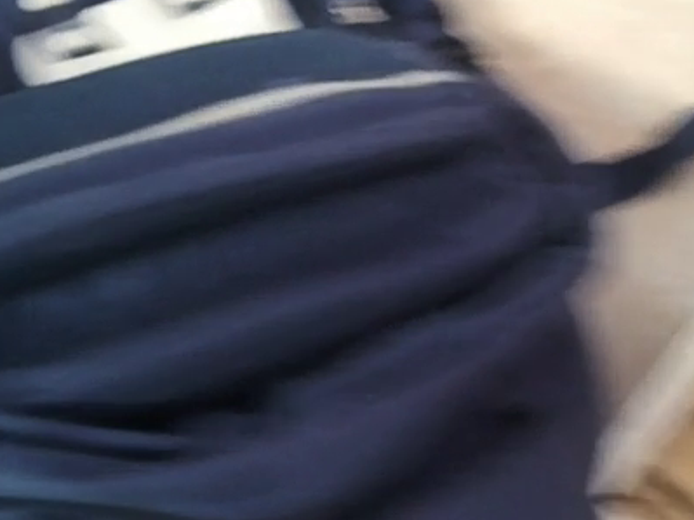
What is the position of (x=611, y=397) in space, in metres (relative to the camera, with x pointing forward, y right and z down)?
(0.334, 0.103, 0.054)

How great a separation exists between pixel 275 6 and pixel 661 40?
0.601 feet

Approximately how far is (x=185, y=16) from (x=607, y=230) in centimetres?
20.6

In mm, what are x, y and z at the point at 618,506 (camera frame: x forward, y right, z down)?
(286, 92, 84)

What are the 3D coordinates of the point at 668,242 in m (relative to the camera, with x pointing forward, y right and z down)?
(0.358, 0.135, -0.008)

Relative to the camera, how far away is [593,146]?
1.276ft

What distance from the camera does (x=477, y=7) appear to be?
0.45 meters

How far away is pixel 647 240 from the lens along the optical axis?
361mm

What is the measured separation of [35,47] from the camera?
37.5 cm

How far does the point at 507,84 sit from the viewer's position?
41.9 centimetres

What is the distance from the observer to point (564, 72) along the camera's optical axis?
1.351ft

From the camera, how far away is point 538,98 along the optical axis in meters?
0.41

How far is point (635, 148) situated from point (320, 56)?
0.509 ft

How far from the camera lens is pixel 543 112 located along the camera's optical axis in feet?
1.33

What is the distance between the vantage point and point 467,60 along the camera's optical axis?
16.50 inches
